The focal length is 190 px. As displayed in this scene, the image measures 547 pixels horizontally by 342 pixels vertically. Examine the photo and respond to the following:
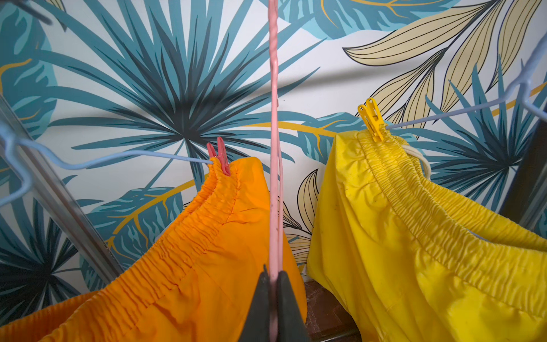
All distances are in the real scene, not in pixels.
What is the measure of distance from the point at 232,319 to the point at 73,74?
451 mm

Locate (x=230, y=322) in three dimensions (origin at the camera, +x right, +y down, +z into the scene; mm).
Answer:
(-44, 145, 195)

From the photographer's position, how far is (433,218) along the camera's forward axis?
0.201 meters

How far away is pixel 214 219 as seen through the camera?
0.691ft

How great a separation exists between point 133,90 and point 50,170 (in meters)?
0.247

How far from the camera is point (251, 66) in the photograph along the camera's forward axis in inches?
14.21

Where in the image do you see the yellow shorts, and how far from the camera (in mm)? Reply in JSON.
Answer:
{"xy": [415, 251], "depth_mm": 219}

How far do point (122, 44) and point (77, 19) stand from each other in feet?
0.211

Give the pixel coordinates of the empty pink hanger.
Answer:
(274, 148)

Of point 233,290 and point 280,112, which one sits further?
point 280,112

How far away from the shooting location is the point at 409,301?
24.6 cm

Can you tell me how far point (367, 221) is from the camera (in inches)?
11.15

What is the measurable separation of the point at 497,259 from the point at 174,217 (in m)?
0.547

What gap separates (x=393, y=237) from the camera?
249 millimetres

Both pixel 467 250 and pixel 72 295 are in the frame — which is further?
pixel 72 295

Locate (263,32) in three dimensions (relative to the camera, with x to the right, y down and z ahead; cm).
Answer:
(-1.7, -23.0, 34.0)

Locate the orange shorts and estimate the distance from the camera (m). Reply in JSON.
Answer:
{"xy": [207, 267], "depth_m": 0.196}

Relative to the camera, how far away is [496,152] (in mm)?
491

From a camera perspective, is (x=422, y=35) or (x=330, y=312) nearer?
(x=422, y=35)

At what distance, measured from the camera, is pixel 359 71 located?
0.384 m

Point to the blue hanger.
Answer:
[134, 153]
